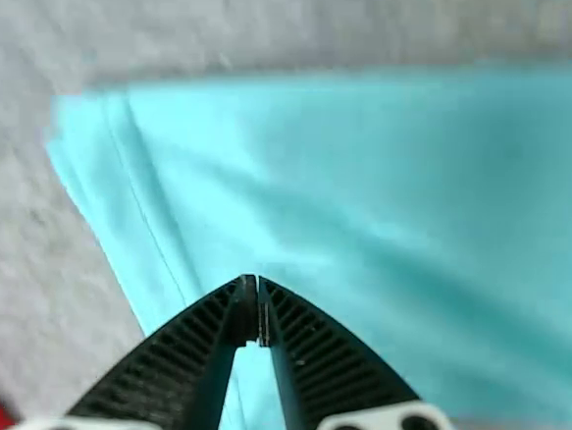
What is the true 3D distance from point (x=424, y=416) to point (x=351, y=149)? Report lengths in inches. No need to be exact. Answer: 3 in
Between point (x=199, y=47) and point (x=485, y=292), what's the distance? Report lengths in inches. No need to be exact. Answer: 5 in
Looking at this photo, would you say point (x=432, y=166) is nearer to the camera than point (x=554, y=264)? Answer: yes
Could you tell me how far apart point (x=432, y=166) and point (x=271, y=386) really are? Report lengths in inches. No need to be exact. Answer: 4 in
